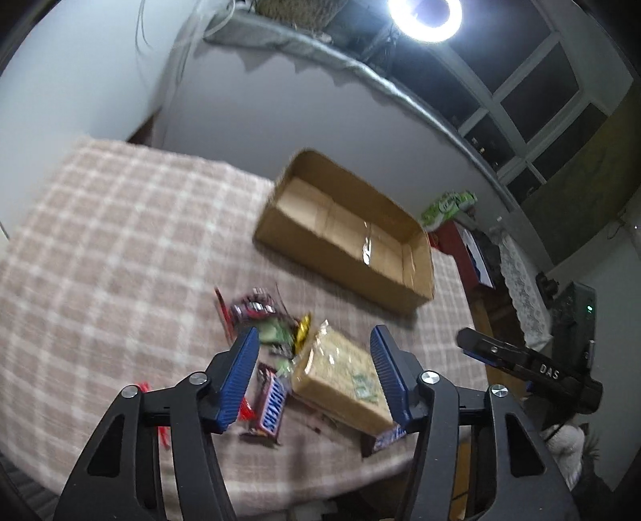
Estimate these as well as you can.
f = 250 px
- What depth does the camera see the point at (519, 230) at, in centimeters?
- Roughly 104.4 centimeters.
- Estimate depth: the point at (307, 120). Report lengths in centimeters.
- Roughly 64.9 centimeters.
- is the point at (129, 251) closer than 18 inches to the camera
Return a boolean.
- True
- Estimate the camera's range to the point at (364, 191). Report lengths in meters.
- 0.388 meters.
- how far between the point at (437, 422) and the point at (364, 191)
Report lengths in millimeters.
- Around 377 millimeters, point to point.
